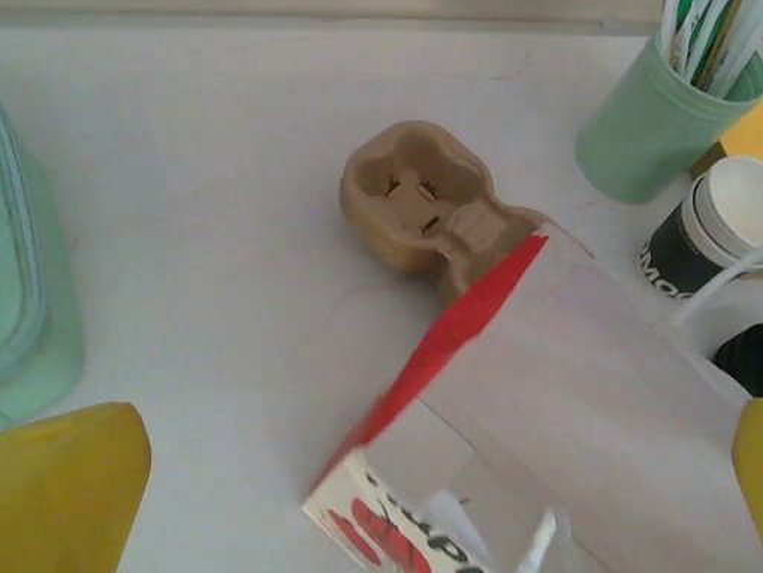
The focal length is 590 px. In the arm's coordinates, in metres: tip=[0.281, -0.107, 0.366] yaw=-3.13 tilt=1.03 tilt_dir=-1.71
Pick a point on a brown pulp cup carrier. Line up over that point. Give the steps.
Brown pulp cup carrier: pixel (418, 198)
Going straight down, the gripper lands at: (312, 547)
Gap right in the picture ≈ 0.059 m
Gap up in the picture ≈ 0.254 m
Picture right, in the arm's axes = (cos(yaw), sin(yaw)) = (cos(-3.13), sin(-3.13)) = (-1.000, -0.012)
Picture up, in the arm's axes = (-sin(yaw), cos(yaw)) = (0.012, -1.000)
Move = gap right × picture right + gap up × picture up = 0.059 × (-1.000, -0.012) + 0.254 × (0.012, -1.000) = (-0.056, -0.255) m
New position = tip + move = (0.281, -0.107) + (-0.056, -0.255) = (0.225, -0.362) m
Distance to move = √((-0.056)² + (-0.255)²) = 0.261 m
Lined up before moving (within 0.02 m)? 0.261 ≥ 0.02, so no
